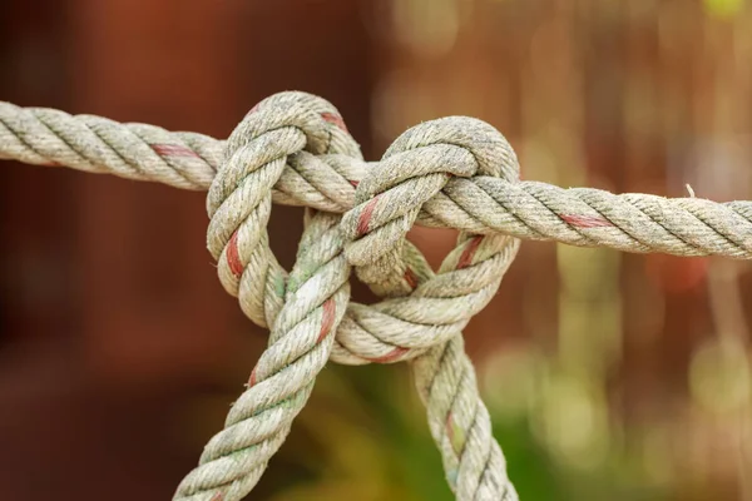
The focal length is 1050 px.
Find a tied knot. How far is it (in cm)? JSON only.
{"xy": [402, 262], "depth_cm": 28.4}
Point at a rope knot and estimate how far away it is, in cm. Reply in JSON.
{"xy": [255, 192], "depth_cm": 26.9}
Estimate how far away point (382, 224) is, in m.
0.264
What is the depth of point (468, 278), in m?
0.281
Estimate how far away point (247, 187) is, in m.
0.269
